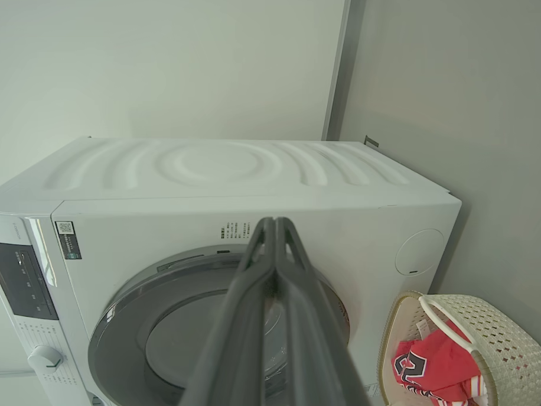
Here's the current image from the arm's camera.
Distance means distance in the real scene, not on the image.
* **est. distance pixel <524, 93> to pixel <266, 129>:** 488 millimetres
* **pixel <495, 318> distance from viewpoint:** 361 millimetres
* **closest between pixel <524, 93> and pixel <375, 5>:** pixel <524, 93>
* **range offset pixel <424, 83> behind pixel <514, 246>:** 117 millimetres
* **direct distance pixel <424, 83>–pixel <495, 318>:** 357 millimetres
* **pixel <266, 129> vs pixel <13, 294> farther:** pixel <266, 129>
